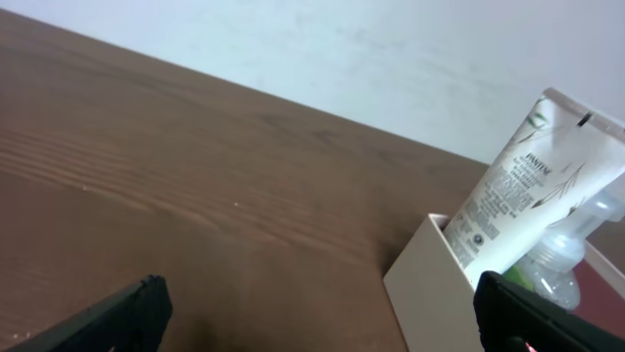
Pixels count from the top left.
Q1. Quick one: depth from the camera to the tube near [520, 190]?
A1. approx. 209 mm

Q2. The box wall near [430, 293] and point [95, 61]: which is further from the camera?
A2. point [95, 61]

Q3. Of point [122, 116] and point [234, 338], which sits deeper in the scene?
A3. point [122, 116]

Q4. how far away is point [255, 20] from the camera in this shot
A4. approx. 531 mm

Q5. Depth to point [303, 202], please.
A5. approx. 381 mm

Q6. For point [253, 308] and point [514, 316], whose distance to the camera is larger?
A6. point [253, 308]

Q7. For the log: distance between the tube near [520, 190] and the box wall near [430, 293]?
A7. approx. 101 mm

